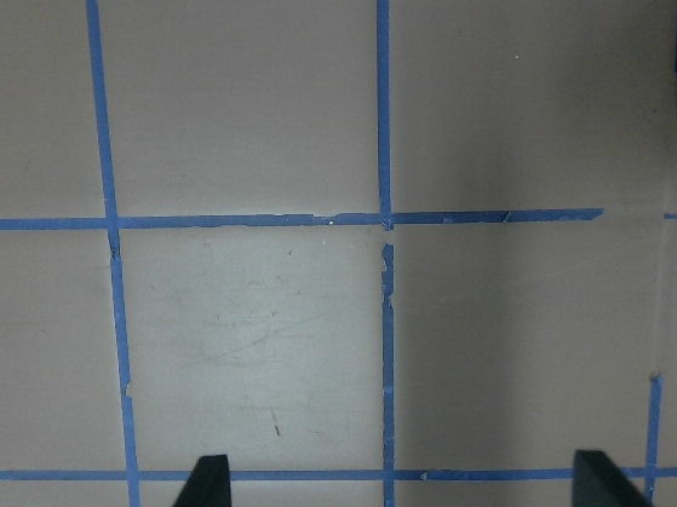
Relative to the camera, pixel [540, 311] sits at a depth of 19.2 inches.
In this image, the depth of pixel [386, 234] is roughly 19.1 inches.
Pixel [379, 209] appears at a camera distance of 19.0 inches.
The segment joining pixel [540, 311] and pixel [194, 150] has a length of 13.1 inches.
